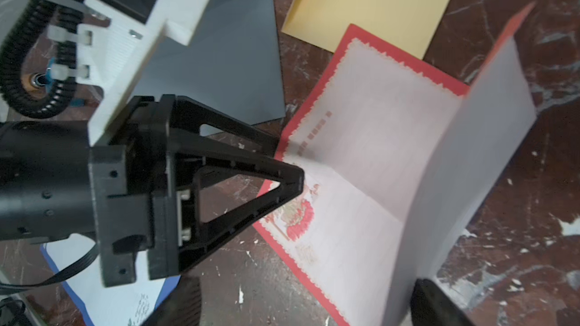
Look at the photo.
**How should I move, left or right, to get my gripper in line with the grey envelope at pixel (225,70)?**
Left, that's it.

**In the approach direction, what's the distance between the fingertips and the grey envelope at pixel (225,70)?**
That'd be 19.6 centimeters.

